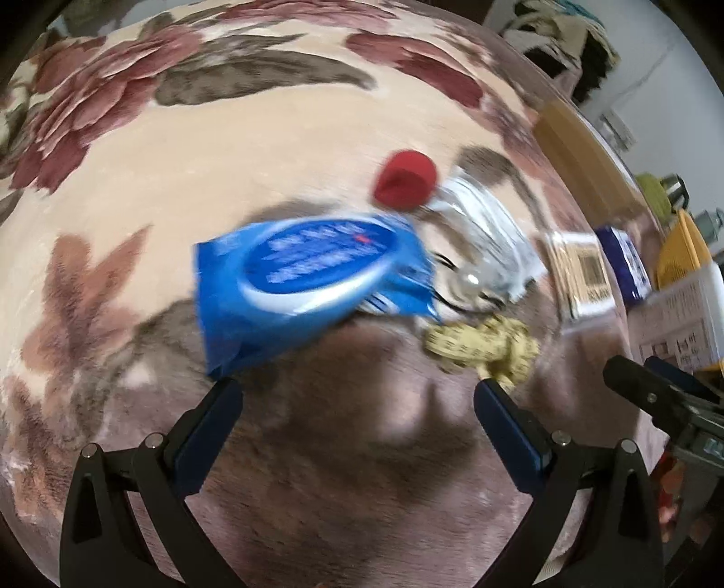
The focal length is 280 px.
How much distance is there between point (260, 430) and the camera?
0.418 ft

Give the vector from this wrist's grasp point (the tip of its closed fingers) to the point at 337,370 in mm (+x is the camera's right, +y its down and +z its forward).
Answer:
(-12, 2, 14)

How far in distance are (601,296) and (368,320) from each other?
19.5cm

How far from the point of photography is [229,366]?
110 millimetres

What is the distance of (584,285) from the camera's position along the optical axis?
166 mm

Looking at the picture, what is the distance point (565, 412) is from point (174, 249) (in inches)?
11.67

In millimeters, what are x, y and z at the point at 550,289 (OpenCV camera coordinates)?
(151, -10, 185)

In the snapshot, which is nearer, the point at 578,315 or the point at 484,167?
the point at 578,315

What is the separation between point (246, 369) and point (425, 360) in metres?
0.100

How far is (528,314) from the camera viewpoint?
178 millimetres

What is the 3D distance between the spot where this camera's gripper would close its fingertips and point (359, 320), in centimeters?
3.3

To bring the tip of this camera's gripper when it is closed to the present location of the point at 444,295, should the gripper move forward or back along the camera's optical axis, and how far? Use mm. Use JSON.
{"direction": "forward", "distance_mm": 40}

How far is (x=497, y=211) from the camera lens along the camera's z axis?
0.563ft

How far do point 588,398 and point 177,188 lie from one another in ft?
1.193

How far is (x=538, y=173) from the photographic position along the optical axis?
230 mm

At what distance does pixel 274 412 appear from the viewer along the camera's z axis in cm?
13.2

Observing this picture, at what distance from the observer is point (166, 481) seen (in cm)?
4.7

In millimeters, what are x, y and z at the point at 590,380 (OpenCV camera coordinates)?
(191, 65, 167)

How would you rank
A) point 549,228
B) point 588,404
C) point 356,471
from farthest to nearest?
point 549,228, point 588,404, point 356,471

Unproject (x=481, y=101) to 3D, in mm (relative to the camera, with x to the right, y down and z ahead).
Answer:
(150, -251, 258)

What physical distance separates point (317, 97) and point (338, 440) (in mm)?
273

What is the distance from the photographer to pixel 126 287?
134 millimetres

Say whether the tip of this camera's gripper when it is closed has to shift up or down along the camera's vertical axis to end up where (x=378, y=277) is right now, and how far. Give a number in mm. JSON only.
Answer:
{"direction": "up", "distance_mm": 45}

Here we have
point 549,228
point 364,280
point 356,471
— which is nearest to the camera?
point 364,280

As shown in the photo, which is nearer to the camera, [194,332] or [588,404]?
[194,332]

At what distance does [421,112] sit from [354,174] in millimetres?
114
